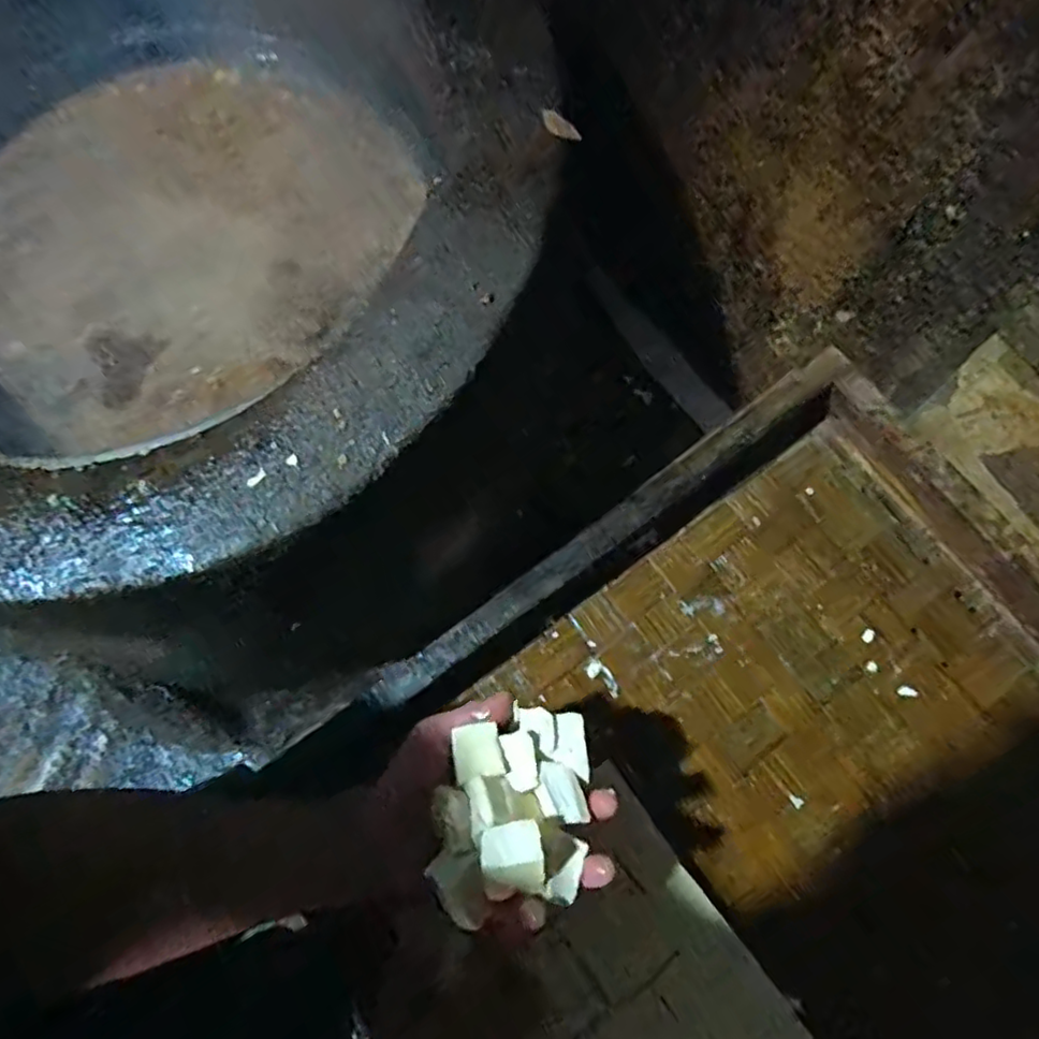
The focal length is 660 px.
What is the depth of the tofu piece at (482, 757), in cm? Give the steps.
Endpoints: (473, 723), (484, 778)
Real size ≈ 3.5 cm
Size in the image = √((484 − 473)² + (778 − 723)²) = 56 px
Distance = focal length × real size / size in the image = 660 × 3.5 / 56 = 41.2 cm
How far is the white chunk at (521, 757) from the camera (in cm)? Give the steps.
Endpoints: (516, 730), (526, 792)
Real size ≈ 3.8 cm
Size in the image = √((526 − 516)² + (792 − 730)²) = 63 px
Distance = focal length × real size / size in the image = 660 × 3.8 / 63 = 39.8 cm
